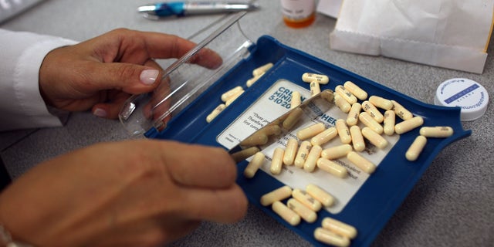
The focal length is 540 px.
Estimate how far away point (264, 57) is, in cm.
41.0
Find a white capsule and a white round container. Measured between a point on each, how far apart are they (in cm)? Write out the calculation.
White capsule: at (436, 131), depth ≈ 31.9 cm
White round container: at (463, 97), depth ≈ 35.4 cm
Difference in the image plane ≈ 3.7 cm
Depth difference = 35.4 − 31.9 = 3.5 cm
Straight-line distance = √(difference in the image plane² + depth difference²) = √(3.7² + 3.5²) = 5.1 cm
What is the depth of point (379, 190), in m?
0.306
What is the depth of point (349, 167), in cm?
32.2
